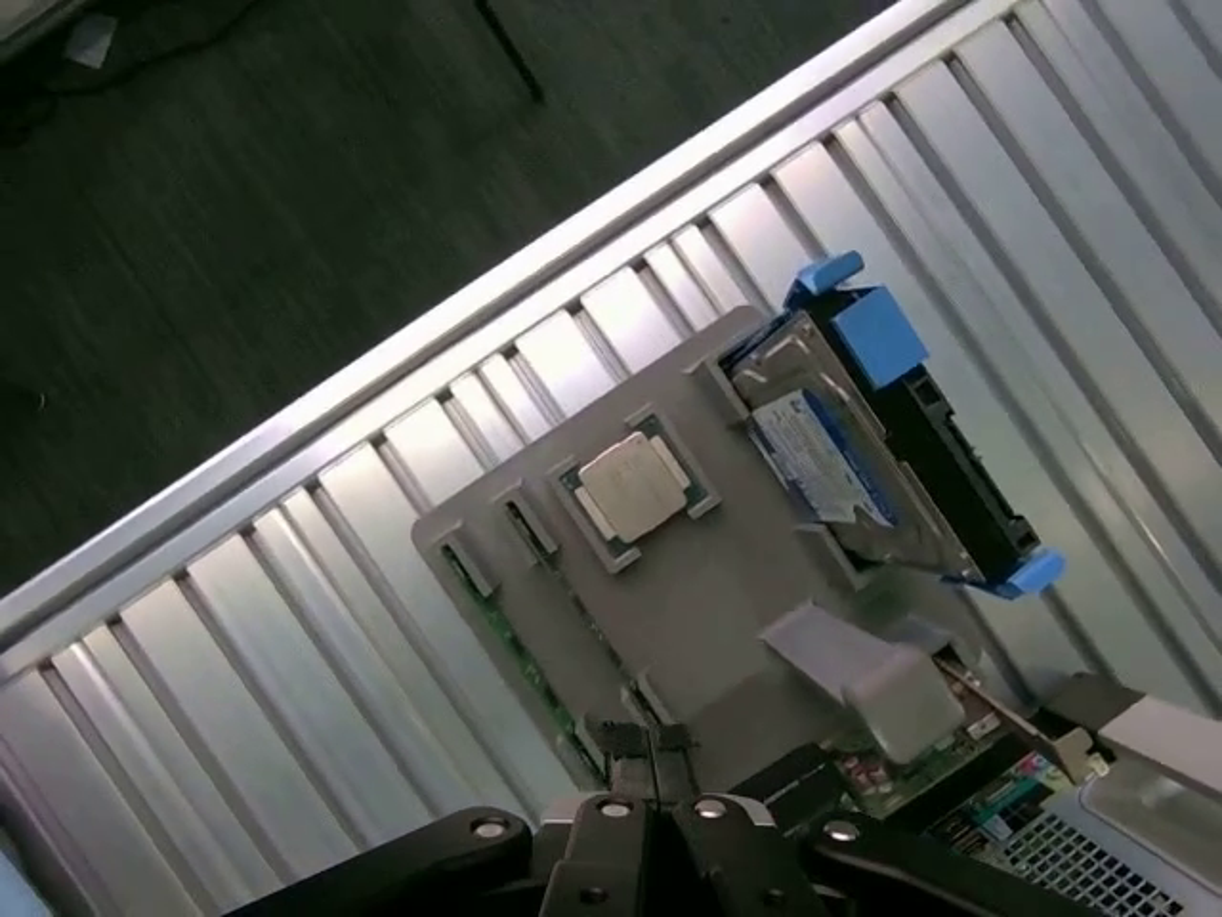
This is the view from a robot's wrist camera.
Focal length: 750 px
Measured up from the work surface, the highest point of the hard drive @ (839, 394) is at 16.5 cm.
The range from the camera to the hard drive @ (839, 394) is 24.1 cm.
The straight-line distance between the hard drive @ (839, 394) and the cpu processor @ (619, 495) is 14.2 cm.
